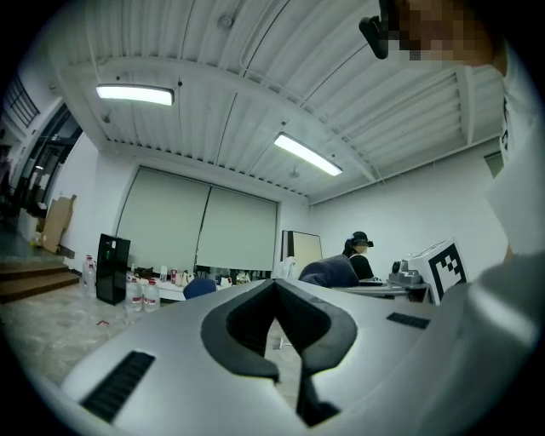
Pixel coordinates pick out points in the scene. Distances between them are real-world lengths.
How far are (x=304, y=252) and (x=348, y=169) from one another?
205.4 cm

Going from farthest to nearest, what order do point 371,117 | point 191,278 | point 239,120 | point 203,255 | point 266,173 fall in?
point 266,173
point 203,255
point 191,278
point 239,120
point 371,117

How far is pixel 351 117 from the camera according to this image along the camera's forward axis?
4.047ft

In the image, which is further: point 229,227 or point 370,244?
point 229,227

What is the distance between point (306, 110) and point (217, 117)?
1202mm

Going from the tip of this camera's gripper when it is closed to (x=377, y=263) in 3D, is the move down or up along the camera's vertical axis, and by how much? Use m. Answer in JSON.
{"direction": "down", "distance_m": 0.812}

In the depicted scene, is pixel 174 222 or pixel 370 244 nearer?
pixel 370 244

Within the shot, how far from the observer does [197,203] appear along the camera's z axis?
2558 millimetres

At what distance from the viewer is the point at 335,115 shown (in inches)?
49.98

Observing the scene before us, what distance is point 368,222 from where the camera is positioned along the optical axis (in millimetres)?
2316

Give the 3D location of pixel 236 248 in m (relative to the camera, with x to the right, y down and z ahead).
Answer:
(-0.836, 0.680, 2.798)

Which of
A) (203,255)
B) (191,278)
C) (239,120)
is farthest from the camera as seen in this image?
(203,255)

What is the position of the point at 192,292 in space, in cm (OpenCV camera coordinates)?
(-99.6, 91.3, 129.3)

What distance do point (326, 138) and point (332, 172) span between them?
569 millimetres

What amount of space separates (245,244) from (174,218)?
166.3 cm

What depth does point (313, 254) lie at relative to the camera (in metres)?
3.031

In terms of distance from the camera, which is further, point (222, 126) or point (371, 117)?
point (222, 126)

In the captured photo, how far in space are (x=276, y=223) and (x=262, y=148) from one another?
191.9 cm

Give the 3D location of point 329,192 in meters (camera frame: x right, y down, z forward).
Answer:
(1.451, -0.672, 3.113)

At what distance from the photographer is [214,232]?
8.645 ft

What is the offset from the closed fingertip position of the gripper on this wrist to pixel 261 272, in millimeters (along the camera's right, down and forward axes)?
(-290, 1266, 2884)

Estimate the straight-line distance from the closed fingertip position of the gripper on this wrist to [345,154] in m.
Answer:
2.121

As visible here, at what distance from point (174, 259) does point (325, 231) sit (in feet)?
11.677

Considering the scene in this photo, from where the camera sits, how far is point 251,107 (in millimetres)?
1326

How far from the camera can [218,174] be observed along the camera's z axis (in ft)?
8.544

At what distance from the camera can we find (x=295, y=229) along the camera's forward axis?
11.201 ft

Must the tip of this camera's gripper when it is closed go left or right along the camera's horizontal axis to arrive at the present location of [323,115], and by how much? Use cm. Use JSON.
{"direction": "right", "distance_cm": 61.0}
